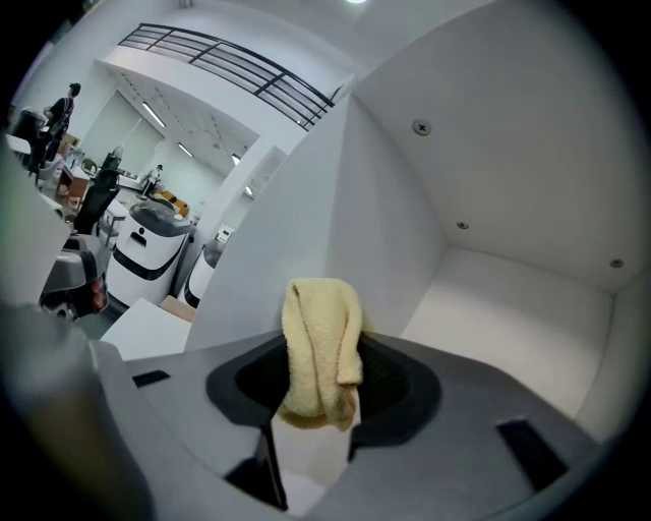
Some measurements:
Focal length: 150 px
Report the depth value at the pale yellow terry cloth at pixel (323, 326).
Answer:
8.0 centimetres
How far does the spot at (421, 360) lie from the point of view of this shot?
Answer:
4.8 centimetres
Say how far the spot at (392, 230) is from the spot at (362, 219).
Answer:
3.7 centimetres
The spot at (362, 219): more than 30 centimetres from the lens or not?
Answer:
No
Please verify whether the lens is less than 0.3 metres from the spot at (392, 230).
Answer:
Yes
